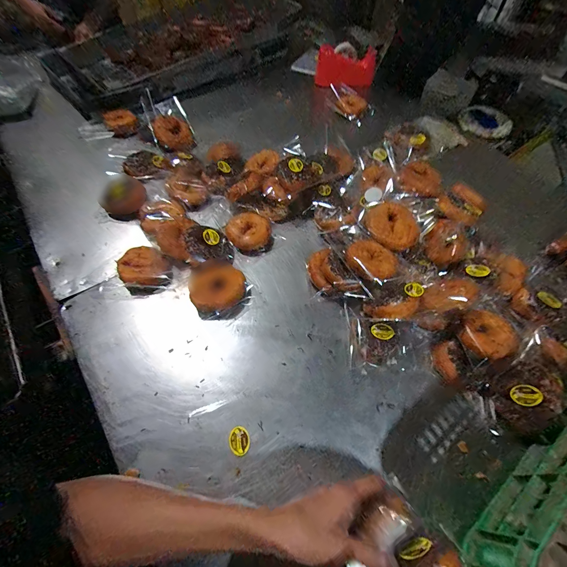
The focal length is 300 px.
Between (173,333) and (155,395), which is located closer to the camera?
(155,395)

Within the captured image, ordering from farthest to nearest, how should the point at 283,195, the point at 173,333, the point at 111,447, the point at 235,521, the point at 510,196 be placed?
the point at 510,196 > the point at 283,195 > the point at 173,333 > the point at 111,447 > the point at 235,521

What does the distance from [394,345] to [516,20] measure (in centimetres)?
214.6

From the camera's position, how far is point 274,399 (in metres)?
0.50

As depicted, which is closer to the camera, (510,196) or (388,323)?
(388,323)

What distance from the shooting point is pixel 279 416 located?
490mm

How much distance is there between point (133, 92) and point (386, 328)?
0.93 metres

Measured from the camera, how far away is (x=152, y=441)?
18.02 inches

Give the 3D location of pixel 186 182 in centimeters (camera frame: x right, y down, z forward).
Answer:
(-23.7, -24.6, 72.6)

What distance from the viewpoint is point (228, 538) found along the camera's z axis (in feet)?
1.00

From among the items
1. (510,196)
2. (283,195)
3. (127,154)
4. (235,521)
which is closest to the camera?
(235,521)

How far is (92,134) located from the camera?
86.7 centimetres

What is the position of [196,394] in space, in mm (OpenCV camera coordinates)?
(-145, 185, 494)

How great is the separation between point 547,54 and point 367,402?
2.22 metres

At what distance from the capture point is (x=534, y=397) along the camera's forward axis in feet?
1.48

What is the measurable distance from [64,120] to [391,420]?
3.483 ft

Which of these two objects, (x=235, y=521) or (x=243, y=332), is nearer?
(x=235, y=521)

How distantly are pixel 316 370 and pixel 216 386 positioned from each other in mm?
176

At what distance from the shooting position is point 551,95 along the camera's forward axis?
1635mm

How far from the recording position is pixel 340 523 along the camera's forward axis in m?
0.31

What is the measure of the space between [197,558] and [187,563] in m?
0.01

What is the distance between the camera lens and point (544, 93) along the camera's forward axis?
5.429ft

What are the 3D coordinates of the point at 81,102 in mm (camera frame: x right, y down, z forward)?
(-556, -499, 818)
